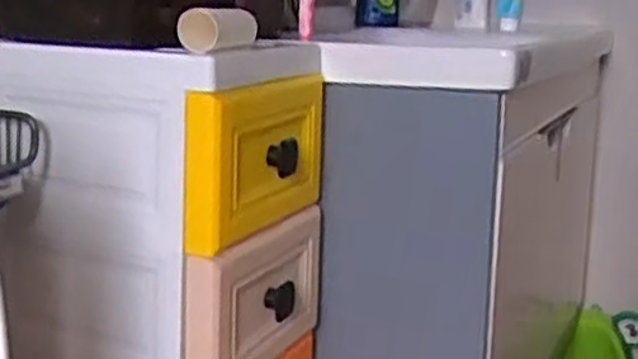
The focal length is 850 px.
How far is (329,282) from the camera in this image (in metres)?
0.99

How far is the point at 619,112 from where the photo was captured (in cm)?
158.4

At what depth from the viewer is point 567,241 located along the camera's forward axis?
1686 mm

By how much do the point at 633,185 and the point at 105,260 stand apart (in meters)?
1.18

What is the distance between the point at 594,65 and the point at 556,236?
0.34 metres

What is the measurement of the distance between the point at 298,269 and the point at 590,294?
0.99 meters

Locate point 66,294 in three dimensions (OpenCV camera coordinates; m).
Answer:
(-0.249, 0.115, 0.824)

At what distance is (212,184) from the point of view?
29.19 inches

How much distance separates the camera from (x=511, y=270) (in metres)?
1.68

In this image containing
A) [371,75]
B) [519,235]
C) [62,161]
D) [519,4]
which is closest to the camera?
[62,161]

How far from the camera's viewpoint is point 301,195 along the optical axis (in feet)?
3.05

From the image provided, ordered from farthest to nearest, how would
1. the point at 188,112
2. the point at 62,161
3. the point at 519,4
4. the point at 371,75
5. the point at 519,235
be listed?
1. the point at 519,235
2. the point at 519,4
3. the point at 371,75
4. the point at 62,161
5. the point at 188,112

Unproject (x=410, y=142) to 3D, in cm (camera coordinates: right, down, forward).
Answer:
(9.9, -4.1, 95.5)

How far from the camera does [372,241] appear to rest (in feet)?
3.27

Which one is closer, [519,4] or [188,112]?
[188,112]

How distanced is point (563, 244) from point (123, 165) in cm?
110.4

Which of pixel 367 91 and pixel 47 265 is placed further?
pixel 367 91

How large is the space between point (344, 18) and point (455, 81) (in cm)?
70.9

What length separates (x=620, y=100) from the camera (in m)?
1.57

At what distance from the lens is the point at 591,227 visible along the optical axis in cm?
168.4

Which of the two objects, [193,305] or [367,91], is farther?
[367,91]

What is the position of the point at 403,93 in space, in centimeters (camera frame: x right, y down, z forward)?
(8.9, -9.2, 91.8)

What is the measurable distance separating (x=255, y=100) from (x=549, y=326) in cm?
101.4
